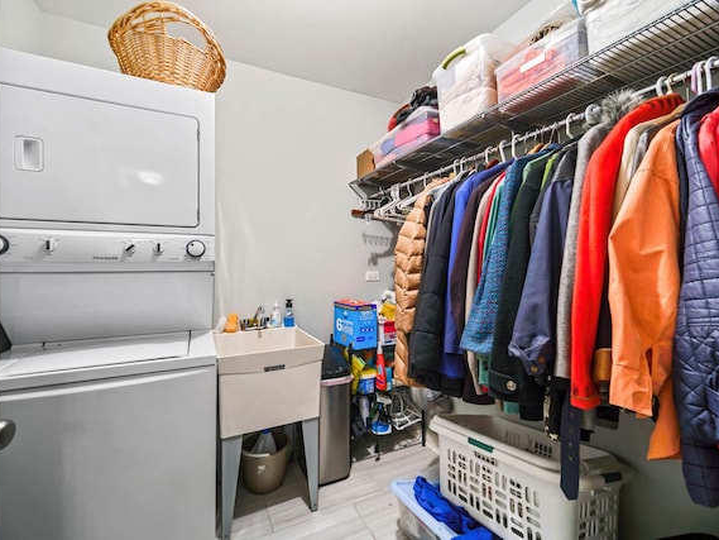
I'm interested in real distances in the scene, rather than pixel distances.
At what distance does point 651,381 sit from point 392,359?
5.58 feet

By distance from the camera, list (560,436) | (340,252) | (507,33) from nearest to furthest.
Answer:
1. (560,436)
2. (507,33)
3. (340,252)

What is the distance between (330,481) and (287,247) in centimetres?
155

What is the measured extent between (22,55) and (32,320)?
0.97 m

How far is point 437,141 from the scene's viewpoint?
163 cm

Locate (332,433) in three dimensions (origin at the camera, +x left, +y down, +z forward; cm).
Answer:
(16, 98, 182)

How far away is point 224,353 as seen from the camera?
1.85 metres

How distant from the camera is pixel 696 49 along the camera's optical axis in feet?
3.15

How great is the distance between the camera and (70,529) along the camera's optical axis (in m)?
0.94

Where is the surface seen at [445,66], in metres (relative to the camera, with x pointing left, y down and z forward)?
(-0.44, -1.05, 1.56)

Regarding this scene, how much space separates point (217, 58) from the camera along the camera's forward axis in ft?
4.62

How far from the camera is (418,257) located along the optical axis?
129 centimetres

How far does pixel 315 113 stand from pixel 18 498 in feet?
8.11

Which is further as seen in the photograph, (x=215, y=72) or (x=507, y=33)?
(x=507, y=33)

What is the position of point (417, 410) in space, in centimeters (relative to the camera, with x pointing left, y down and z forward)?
(-46, 111, 239)

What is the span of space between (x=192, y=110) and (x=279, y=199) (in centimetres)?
92

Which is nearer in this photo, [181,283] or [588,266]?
[588,266]

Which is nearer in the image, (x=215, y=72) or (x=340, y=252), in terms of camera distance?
(x=215, y=72)

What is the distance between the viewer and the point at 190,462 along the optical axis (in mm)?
1110

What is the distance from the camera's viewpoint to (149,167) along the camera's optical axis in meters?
1.23

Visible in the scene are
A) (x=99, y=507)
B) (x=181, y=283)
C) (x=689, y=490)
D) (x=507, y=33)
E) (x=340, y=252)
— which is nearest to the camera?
(x=689, y=490)

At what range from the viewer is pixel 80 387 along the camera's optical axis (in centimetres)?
96

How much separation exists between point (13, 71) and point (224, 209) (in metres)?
1.07
